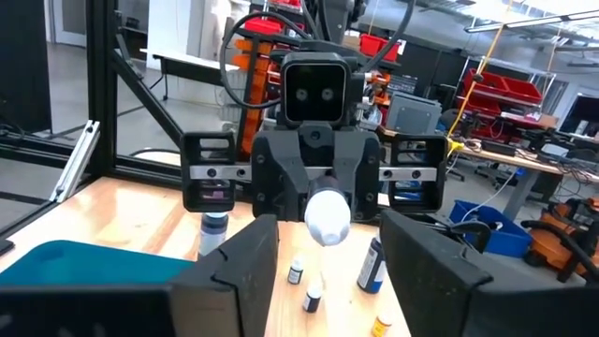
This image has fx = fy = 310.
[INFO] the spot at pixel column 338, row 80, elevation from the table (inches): 11.0
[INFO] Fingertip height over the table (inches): 9.3
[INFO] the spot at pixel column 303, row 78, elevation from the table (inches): 10.9
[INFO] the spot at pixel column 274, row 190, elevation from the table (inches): 8.2
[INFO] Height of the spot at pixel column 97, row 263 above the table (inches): 1.8
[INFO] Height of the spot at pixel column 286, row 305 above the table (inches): 0.0
